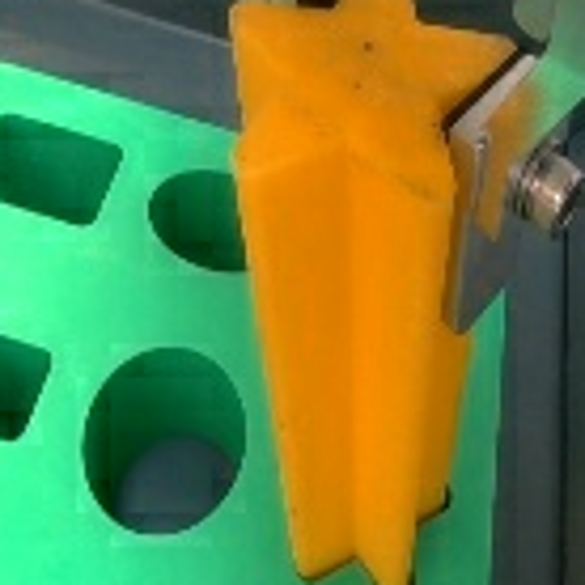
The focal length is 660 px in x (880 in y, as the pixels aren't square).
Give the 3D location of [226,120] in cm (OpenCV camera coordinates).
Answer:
(-3.4, -6.9, 36.8)

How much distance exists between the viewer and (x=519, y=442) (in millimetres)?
279

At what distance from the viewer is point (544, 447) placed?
0.279 metres

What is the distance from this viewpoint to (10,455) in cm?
21.7

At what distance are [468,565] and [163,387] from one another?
0.119 meters

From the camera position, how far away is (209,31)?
399mm

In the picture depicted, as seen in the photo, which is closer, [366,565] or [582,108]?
[366,565]

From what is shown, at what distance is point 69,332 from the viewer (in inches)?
9.43

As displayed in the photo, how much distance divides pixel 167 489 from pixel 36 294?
71 mm

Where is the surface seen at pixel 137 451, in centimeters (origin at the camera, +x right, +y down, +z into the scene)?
(-5.9, 4.6, 26.0)

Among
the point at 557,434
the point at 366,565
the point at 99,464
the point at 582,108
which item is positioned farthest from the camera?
the point at 582,108

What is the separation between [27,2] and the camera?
40.1 centimetres

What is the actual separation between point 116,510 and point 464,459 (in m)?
0.129

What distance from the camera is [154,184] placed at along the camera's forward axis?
27.3 centimetres

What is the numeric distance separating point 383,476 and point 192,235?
0.493ft

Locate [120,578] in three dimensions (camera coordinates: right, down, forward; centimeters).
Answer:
(-5.1, 6.4, 20.0)

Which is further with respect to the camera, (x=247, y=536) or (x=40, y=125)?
(x=40, y=125)

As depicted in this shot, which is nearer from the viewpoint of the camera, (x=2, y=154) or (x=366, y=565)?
(x=366, y=565)

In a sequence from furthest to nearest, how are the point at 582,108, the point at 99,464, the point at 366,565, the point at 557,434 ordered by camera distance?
the point at 582,108 > the point at 557,434 > the point at 99,464 > the point at 366,565

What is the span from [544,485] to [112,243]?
0.625 feet

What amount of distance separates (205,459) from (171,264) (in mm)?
58

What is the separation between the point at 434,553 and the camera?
0.207 meters

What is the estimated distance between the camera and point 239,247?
0.977 feet
